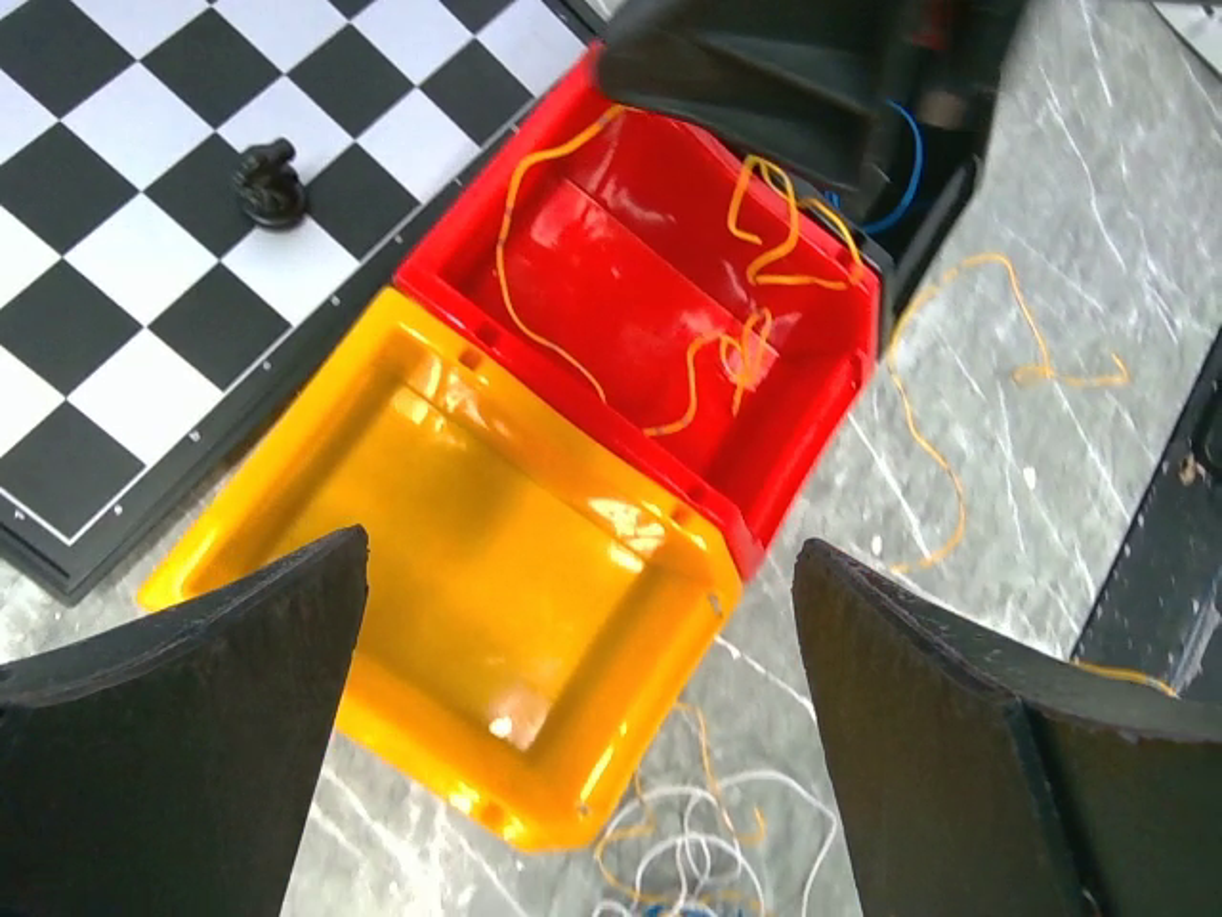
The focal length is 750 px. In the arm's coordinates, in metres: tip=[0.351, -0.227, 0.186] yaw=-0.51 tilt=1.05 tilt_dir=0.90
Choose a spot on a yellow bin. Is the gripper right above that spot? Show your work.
Yellow bin: at (478, 497)
Where the gripper would land: (481, 563)
Error right in the picture ≈ -0.003 m
Error up in the picture ≈ 0.027 m
Picture right, in the arm's axes = (cos(yaw), sin(yaw)) = (cos(-0.51), sin(-0.51)) = (0.873, -0.488)
Picture up, in the arm's axes = (-sin(yaw), cos(yaw)) = (0.488, 0.873)
Move = error right × picture right + error up × picture up = -0.003 × (0.873, -0.488) + 0.027 × (0.488, 0.873) = (0.011, 0.025) m
New position = tip + move = (0.351, -0.227) + (0.011, 0.025) = (0.362, -0.202) m
Length of the move = √(0.011² + 0.025²) = 0.027 m
Lined up (within 0.02 m)? 0.027 ≥ 0.02, so no
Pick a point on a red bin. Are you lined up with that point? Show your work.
Red bin: at (802, 469)
Where the gripper would land: (481, 563)
Error right in the picture ≈ 0.129 m
Error up in the picture ≈ 0.041 m
Picture right, in the arm's axes = (cos(yaw), sin(yaw)) = (cos(-0.51), sin(-0.51)) = (0.873, -0.488)
Picture up, in the arm's axes = (-sin(yaw), cos(yaw)) = (0.488, 0.873)
Move = error right × picture right + error up × picture up = 0.129 × (0.873, -0.488) + 0.041 × (0.488, 0.873) = (0.133, -0.027) m
New position = tip + move = (0.351, -0.227) + (0.133, -0.027) = (0.484, -0.254) m
Length of the move = √(0.133² + (-0.027)²) = 0.136 m
Lined up (within 0.02 m)? 0.136 ≥ 0.02, so no
